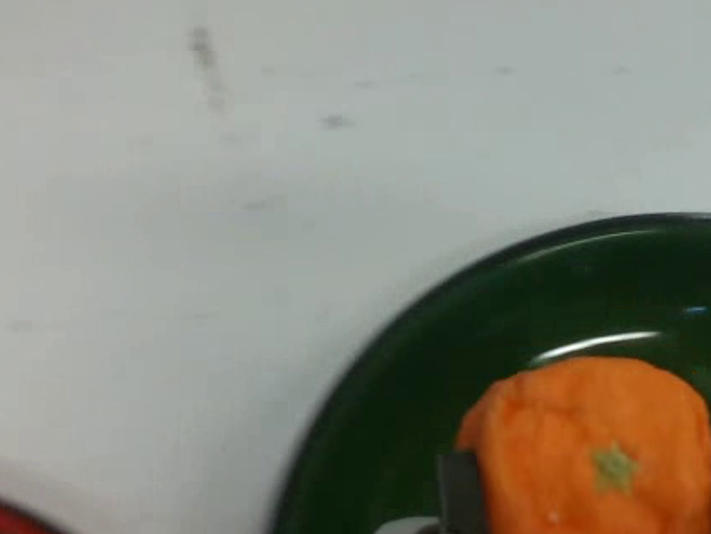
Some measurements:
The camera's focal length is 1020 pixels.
> What distance separates the orange at 597,487 from the camera, in mm? Tell me briefly.
160 mm.
> Report the point-to-point distance between the orange at 597,487 and the green plate at 440,395. Measure in mm. Tell me briefly.
They're about 119 mm apart.
> depth check: the surface at 630,0 vs the green plate at 440,395, which is farther
Tell me briefly.
The surface at 630,0 is the more distant one.
